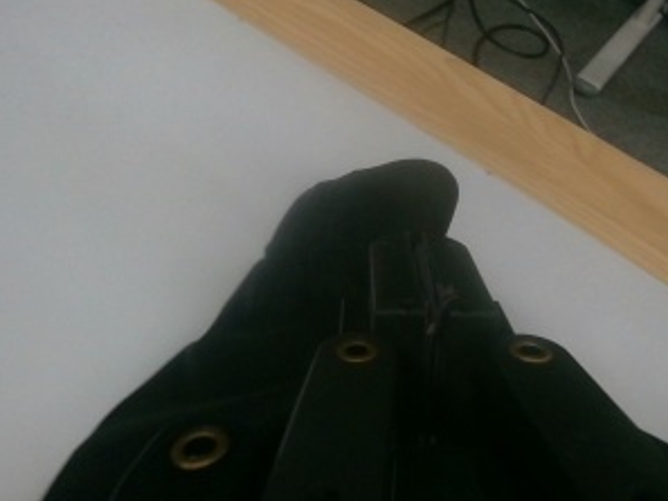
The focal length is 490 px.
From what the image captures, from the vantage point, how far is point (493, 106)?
0.34 metres

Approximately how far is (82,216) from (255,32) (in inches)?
6.52

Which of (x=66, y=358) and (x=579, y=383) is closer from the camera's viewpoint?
(x=579, y=383)

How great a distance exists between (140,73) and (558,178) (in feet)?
0.89

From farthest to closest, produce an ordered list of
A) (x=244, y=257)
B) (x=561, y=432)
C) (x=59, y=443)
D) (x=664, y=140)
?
(x=664, y=140) → (x=244, y=257) → (x=59, y=443) → (x=561, y=432)

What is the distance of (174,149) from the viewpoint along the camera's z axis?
277 millimetres

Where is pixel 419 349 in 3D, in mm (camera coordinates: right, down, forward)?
(15, 17, 82)

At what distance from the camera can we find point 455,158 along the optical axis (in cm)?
28.6

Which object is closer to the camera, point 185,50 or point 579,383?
point 579,383

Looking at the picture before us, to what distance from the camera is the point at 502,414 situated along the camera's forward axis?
0.07 meters

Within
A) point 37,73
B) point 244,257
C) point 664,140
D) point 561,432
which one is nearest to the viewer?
point 561,432

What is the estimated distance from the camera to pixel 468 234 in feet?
0.86

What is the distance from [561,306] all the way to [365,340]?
203mm

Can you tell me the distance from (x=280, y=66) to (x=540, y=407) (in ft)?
0.96

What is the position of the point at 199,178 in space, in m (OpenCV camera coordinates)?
(-0.072, -0.039, 0.268)

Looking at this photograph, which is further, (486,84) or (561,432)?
(486,84)

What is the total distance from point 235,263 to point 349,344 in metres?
0.17

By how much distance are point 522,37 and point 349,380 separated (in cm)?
149.8

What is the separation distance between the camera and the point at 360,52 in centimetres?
35.4

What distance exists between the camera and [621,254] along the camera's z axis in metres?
0.29

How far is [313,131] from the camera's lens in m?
0.29

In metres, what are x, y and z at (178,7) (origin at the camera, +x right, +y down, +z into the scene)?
(-0.103, -0.163, 0.333)

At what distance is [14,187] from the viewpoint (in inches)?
10.23
